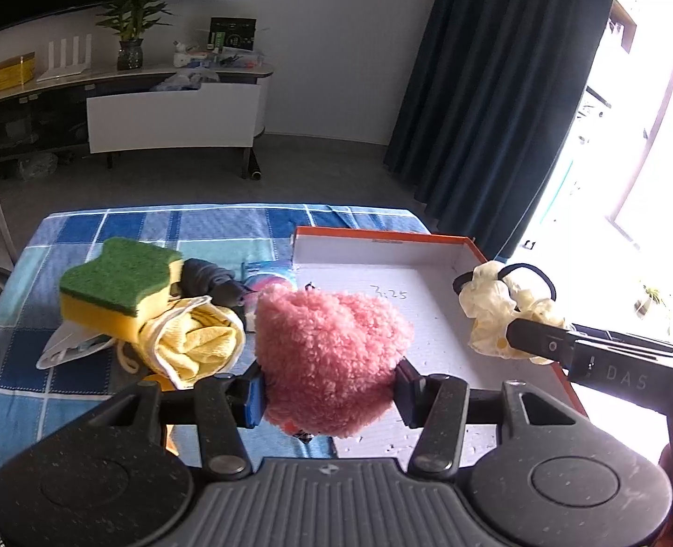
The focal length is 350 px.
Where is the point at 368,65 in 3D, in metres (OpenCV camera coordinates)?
(0.155, -0.979, 1.426)

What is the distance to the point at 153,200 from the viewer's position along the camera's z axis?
3.537ft

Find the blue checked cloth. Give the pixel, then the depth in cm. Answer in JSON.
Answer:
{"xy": [76, 233], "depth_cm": 34.6}

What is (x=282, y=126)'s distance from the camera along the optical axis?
5.066 feet

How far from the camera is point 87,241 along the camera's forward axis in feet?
1.112

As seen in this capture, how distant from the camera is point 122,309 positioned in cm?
18.1

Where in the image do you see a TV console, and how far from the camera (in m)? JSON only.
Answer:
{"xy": [170, 112], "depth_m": 0.940}

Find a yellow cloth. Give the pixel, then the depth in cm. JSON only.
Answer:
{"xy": [198, 340], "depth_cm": 23.8}

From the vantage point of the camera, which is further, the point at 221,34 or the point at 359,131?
the point at 359,131

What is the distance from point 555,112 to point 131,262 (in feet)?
3.508

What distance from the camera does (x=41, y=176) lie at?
103.7 cm

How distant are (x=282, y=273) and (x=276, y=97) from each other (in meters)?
1.376

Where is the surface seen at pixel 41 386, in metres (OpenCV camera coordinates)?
(-0.245, 0.092, 0.200)

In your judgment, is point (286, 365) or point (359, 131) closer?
point (286, 365)

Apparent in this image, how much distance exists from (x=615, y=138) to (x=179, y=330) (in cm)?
234.5

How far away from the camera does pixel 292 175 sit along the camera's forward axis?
55.06 inches

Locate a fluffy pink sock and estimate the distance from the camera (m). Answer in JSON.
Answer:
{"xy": [333, 340], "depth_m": 0.113}

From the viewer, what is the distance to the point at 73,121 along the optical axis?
3.048 feet

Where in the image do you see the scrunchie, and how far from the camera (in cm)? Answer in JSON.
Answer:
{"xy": [496, 308], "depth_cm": 18.7}

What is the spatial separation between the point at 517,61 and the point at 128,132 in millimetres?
1274

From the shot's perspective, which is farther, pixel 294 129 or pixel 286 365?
pixel 294 129

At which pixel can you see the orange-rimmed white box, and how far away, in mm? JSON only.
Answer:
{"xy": [380, 254], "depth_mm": 402}

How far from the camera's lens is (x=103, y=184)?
3.599ft
